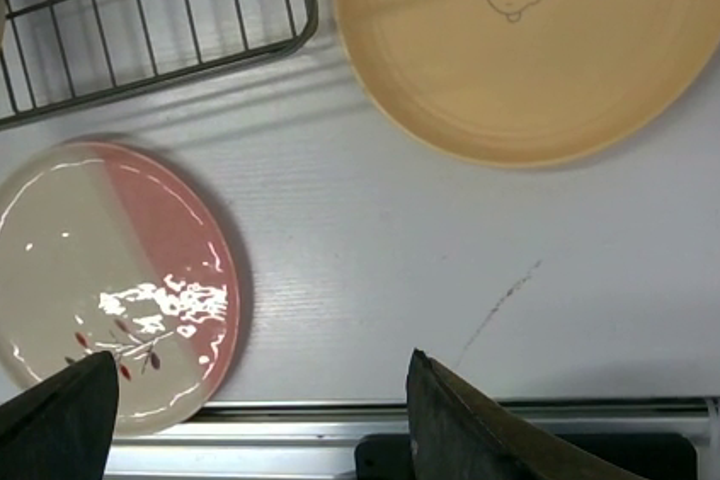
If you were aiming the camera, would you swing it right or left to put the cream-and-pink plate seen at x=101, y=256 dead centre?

Left

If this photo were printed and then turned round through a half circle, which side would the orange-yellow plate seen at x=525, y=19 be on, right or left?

Left

